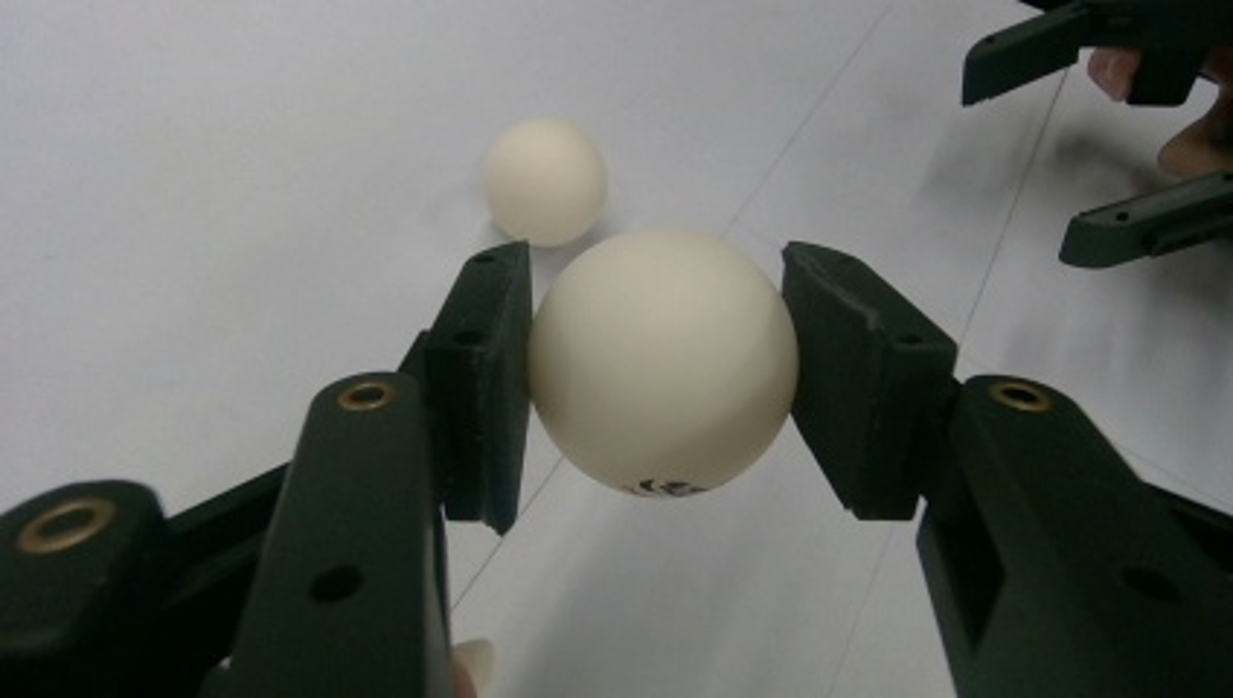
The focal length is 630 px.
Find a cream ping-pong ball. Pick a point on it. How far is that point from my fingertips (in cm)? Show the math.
Where the fingertips would meet: at (643, 321), depth: about 10.8 cm
Cream ping-pong ball: at (661, 356), depth: about 9.1 cm
Ahead = object depth - fingertip depth = 9.1 - 10.8 = -1.7 cm
Right of the fingertips: about 0.2 cm
Down from the fingertips: about 0.6 cm
Total distance = sqrt(ahead^2 + right^2 + down^2) = sqrt((-1.7)^2 + 0.2^2 + 0.6^2) = 1.8 cm
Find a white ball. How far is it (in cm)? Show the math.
Position in the image: (545, 175)
Opposite edges: (545, 120), (545, 245)
Span in pixels = 245 - 120 = 125 px
Actual span: about 3.8 cm
Distance = focal length * actual span / span in pixels = 630 * 3.8 / 125 = 19.2 cm
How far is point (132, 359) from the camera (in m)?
0.176
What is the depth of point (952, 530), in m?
0.078
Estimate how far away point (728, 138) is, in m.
0.259
